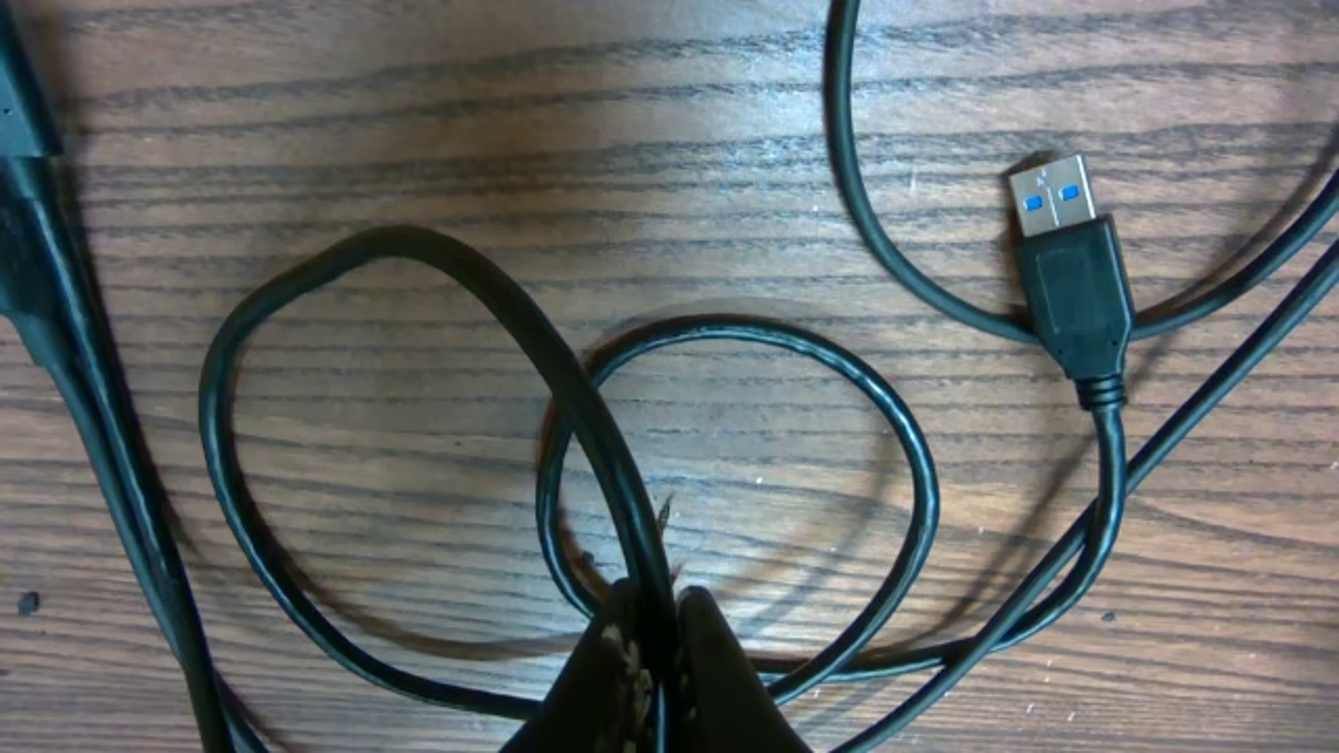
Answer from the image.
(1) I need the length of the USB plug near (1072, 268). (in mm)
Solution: 49 mm or so.
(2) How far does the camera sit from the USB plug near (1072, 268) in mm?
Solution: I'd estimate 127 mm.
